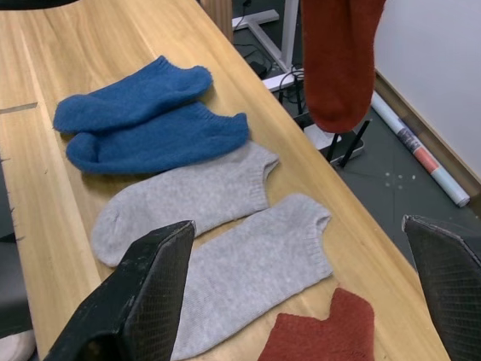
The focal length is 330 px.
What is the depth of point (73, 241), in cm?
29.8
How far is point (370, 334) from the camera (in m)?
0.243
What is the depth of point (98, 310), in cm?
6.1
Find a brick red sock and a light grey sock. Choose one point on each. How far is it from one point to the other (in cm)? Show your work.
Brick red sock: pixel (312, 358), depth ≈ 24.0 cm
Light grey sock: pixel (219, 190), depth ≈ 32.2 cm
Difference across the image ≈ 14.7 cm
Depth difference = 32.2 − 24.0 = 8.2 cm
Straight-line distance = √(difference across the image² + depth difference²) = √(14.7² + 8.2²) = 16.8 cm
